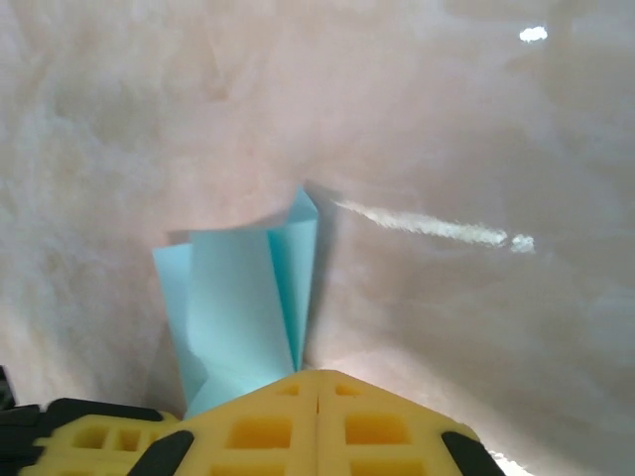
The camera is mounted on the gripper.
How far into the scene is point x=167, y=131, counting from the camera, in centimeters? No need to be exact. 15
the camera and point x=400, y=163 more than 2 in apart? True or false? true
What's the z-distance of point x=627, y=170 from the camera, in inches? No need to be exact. 3
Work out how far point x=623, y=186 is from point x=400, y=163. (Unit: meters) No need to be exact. 0.05
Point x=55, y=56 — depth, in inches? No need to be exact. 8
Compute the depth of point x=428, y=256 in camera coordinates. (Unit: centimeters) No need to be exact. 10
